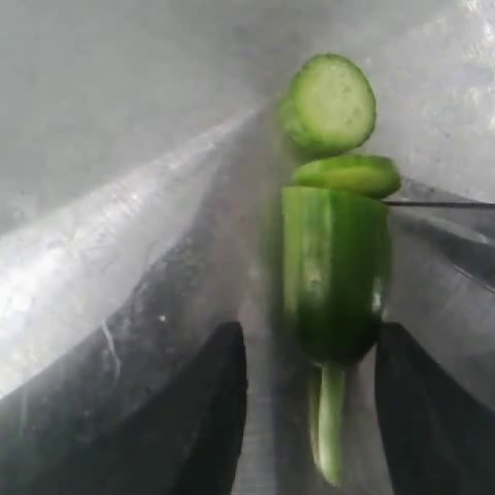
With the steel plate at (121, 123) as the goal, is the required motion of the green vegetable at (335, 272) to the left or to the right in the image?
left

Image-space vertical direction needed to move the steel plate at (121, 123) onto the green vegetable at (335, 272): up or down?
down

